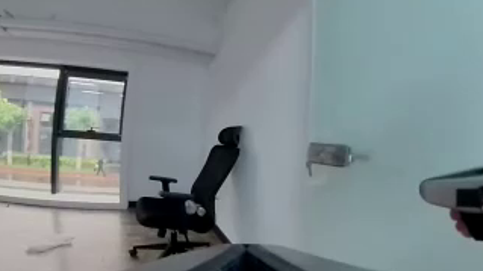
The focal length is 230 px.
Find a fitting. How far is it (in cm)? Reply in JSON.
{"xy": [329, 155], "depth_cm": 71.7}
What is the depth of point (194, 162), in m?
2.851
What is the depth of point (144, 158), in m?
2.642
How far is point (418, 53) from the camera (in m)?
0.506
